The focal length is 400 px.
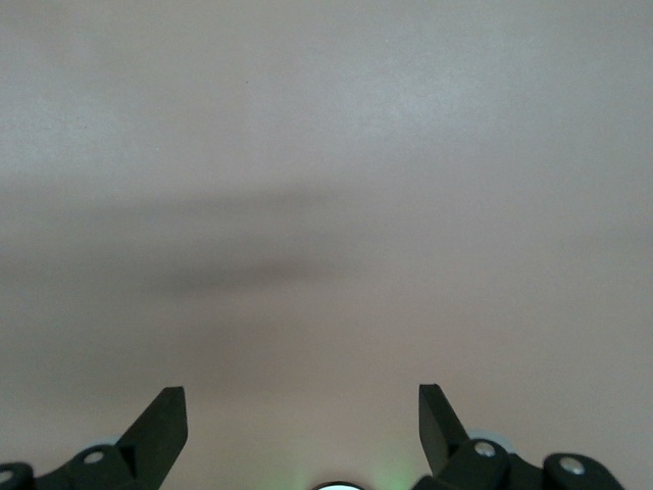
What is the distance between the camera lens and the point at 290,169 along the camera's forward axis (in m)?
0.559

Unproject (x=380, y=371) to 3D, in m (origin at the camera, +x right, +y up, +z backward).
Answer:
(0.083, -0.203, -0.642)

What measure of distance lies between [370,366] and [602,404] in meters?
0.388

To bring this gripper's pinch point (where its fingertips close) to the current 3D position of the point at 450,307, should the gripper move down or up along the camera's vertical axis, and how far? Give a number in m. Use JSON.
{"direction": "down", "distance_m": 0.034}

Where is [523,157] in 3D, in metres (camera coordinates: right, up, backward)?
(0.269, 0.123, -0.541)

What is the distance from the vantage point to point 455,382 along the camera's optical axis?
0.643m

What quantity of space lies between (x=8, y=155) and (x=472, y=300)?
2.355 feet

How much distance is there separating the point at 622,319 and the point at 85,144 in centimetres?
84.1

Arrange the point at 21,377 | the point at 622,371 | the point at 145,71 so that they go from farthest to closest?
the point at 21,377, the point at 622,371, the point at 145,71

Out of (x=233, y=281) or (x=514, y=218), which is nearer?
(x=514, y=218)

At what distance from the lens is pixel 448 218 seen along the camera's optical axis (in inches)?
22.41

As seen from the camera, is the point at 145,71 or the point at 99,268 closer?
the point at 145,71

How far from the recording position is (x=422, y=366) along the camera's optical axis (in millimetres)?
637

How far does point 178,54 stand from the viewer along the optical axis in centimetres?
52.2

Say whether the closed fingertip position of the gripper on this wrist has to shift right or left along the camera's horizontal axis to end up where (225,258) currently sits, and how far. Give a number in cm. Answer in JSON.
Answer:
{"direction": "left", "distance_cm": 14.6}

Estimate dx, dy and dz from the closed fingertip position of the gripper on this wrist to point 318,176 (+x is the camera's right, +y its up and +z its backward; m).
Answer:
(-0.004, 0.159, -0.396)

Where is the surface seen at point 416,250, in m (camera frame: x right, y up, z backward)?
(0.130, -0.006, -0.584)

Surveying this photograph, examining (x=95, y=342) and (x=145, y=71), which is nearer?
(x=145, y=71)

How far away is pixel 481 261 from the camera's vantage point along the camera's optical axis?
0.585m

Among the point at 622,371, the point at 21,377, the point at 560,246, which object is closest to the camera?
the point at 560,246

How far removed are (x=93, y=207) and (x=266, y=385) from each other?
15.28 inches

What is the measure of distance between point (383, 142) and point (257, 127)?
17.4 cm

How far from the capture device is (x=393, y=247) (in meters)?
0.584

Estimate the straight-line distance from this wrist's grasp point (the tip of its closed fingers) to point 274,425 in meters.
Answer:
0.578

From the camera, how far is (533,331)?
2.008 ft

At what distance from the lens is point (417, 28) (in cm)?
50.3

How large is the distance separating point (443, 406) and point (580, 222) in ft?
1.803
